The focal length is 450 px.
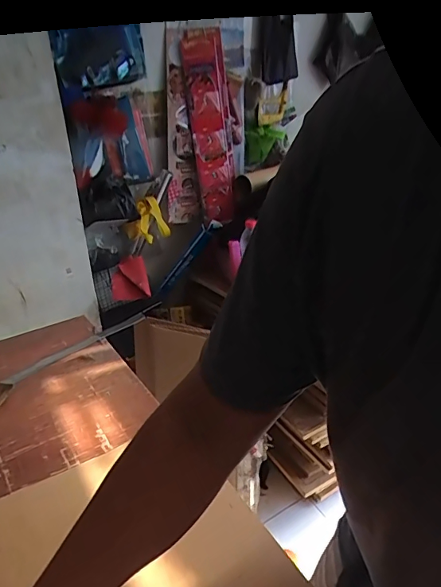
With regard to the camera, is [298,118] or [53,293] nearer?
[53,293]

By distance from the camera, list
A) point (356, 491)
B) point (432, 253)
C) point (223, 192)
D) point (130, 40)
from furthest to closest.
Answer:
point (223, 192), point (130, 40), point (356, 491), point (432, 253)

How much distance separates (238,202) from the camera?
1.488 metres

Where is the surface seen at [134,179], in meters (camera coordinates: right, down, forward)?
(-0.269, -0.355, 1.394)

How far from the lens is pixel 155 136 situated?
4.499ft

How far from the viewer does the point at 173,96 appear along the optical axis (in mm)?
1332

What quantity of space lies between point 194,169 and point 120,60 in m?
0.377

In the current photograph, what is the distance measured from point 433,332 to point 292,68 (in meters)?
1.471

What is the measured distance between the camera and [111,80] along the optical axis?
1219mm

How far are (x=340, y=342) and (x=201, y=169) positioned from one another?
3.929 feet

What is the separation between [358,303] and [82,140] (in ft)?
3.282

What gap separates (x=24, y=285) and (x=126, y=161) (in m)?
0.464

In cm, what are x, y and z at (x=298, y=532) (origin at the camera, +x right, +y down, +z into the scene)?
(26.9, 82.9, 155.4)

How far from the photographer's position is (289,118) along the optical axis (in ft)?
5.199

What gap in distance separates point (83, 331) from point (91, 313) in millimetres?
284

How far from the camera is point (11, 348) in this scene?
961 mm

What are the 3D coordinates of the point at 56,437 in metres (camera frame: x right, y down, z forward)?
(-0.272, 0.239, 0.745)

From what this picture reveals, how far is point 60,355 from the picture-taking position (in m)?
0.944

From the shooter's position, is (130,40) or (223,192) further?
(223,192)

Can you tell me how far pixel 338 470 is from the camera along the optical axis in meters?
0.377

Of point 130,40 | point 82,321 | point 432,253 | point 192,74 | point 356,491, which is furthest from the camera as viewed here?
point 192,74

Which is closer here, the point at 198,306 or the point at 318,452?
the point at 318,452

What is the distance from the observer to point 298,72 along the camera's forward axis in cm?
153.8
